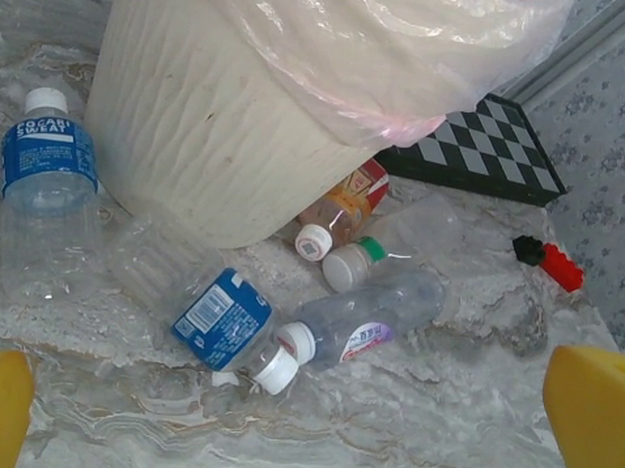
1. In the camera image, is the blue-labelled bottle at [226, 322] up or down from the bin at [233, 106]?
down
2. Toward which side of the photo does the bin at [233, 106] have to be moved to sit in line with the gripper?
right
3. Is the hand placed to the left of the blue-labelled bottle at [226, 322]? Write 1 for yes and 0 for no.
0
